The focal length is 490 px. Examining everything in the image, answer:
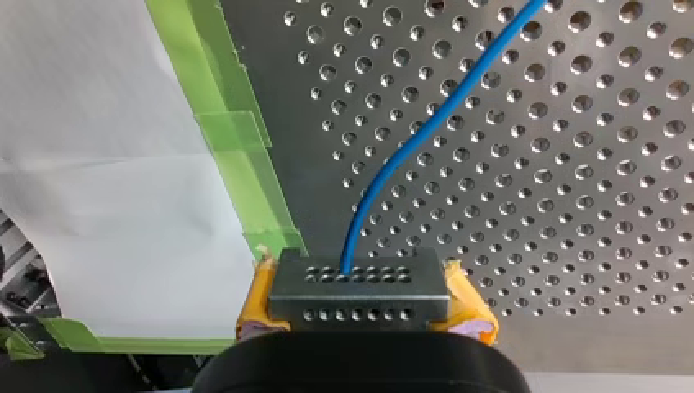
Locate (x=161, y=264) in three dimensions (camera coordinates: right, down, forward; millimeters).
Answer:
(-156, 45, 409)

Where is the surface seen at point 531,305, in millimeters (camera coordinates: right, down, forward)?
(123, 64, 334)

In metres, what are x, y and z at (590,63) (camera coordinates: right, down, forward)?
(0.111, -0.068, 0.229)

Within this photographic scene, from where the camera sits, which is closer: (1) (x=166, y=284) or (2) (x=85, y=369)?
(1) (x=166, y=284)

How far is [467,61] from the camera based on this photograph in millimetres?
243

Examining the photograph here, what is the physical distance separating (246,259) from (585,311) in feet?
0.787

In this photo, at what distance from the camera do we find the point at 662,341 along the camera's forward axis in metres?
0.327

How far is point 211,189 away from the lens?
336mm

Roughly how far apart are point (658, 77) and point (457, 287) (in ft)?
0.535

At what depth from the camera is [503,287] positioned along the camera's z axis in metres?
0.329

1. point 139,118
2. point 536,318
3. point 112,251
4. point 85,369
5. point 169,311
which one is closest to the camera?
point 139,118

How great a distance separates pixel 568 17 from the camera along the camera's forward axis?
0.717ft

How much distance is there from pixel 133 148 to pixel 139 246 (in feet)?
0.333

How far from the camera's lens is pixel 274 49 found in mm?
260

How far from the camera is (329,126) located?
28.5 cm

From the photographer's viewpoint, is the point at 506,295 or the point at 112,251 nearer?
the point at 506,295

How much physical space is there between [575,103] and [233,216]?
0.744ft

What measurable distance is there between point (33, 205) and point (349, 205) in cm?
29.1

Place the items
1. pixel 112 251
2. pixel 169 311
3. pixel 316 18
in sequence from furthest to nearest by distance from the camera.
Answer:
pixel 169 311 > pixel 112 251 > pixel 316 18

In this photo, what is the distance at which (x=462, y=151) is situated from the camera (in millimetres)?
276

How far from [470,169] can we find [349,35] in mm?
99

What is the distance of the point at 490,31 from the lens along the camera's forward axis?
0.230 m
